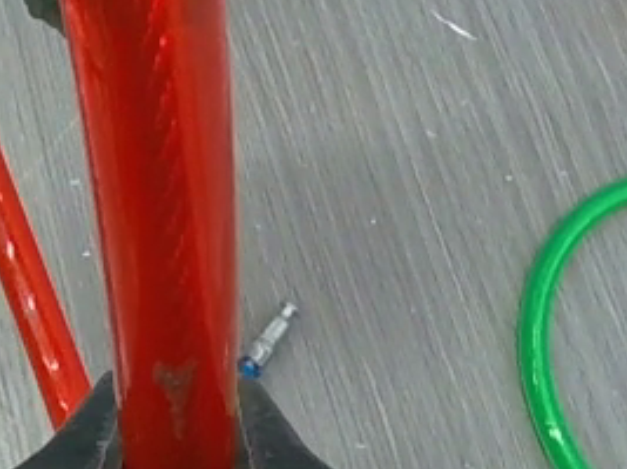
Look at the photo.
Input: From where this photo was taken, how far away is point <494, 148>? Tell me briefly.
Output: Approximately 45.7 centimeters.
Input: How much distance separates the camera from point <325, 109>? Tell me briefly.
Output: Depth: 44.7 centimeters.
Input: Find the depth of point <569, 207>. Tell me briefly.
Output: Depth: 45.4 centimeters.
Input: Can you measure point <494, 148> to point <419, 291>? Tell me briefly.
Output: About 8.3 centimeters apart.
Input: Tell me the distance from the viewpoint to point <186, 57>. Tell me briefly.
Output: Roughly 8.1 centimeters from the viewpoint.
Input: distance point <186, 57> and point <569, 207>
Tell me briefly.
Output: 39.6 centimeters
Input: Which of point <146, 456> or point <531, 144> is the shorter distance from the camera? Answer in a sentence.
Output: That would be point <146, 456>.
